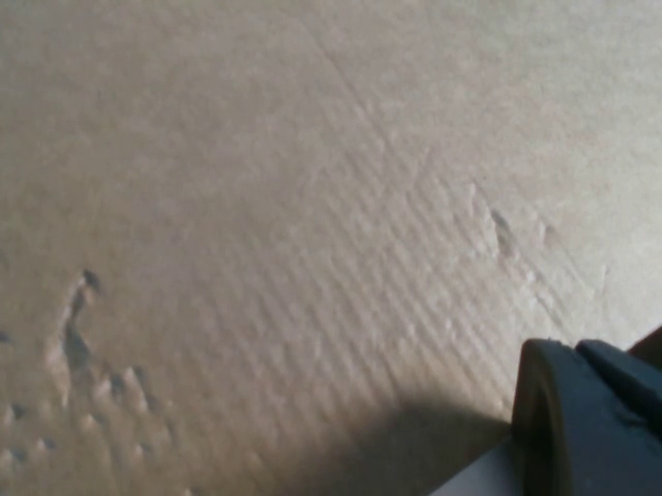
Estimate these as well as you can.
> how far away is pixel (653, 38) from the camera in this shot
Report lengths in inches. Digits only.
7.9
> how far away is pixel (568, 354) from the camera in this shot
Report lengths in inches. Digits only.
4.4
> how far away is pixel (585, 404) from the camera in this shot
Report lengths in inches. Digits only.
3.6
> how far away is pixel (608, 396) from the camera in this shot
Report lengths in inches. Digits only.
3.7
